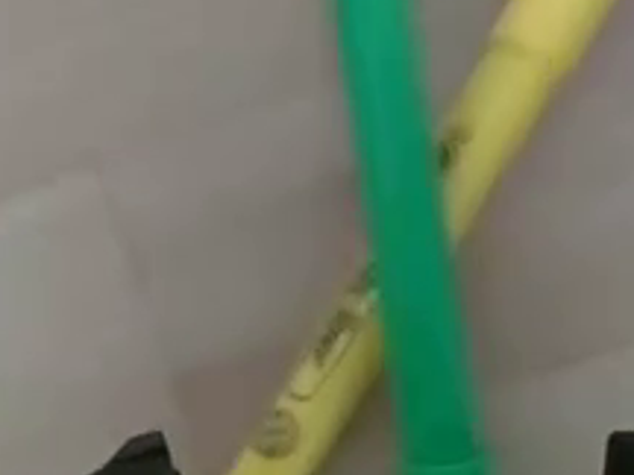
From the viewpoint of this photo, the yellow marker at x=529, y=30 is 122 mm away.
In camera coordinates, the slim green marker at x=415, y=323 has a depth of 111 mm.
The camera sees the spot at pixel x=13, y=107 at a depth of 128 mm.
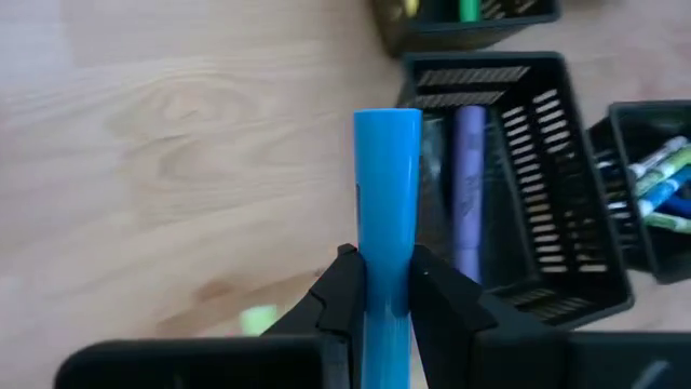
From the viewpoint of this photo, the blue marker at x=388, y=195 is 88 mm away.
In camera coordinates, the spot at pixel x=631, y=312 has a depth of 258 mm.
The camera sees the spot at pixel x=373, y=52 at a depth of 234 mm.
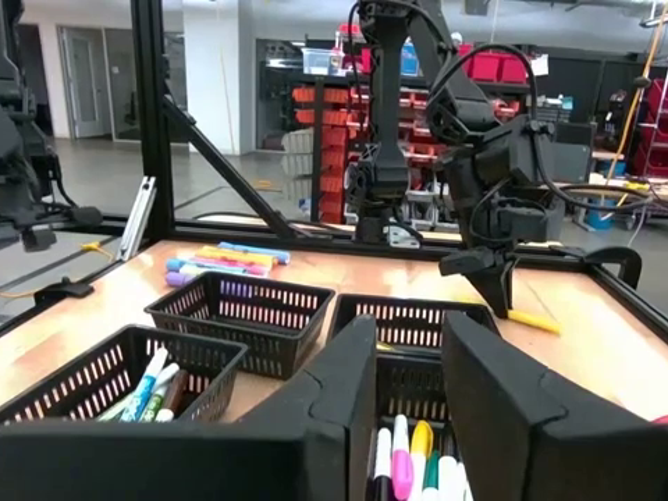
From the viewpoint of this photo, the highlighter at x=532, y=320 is 534 mm away.
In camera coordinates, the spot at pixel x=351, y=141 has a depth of 2397 mm.
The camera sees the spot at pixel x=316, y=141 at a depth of 2482 mm.
